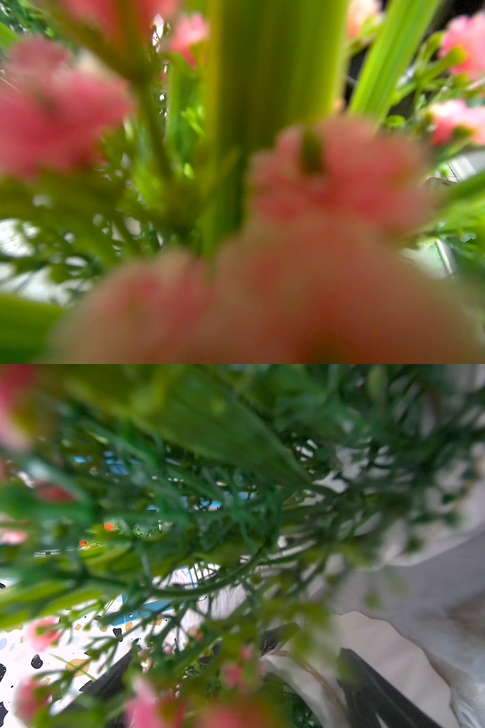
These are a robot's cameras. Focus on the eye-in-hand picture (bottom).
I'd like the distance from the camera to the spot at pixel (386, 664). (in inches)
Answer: 5.3 in
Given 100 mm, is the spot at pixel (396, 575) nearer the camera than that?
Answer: No
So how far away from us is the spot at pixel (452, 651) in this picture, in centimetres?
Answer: 11.1 cm
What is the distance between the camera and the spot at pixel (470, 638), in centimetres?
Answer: 10.4 cm
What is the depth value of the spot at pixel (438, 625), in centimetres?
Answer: 11.4 cm
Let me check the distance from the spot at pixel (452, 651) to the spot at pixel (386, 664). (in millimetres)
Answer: 37 mm
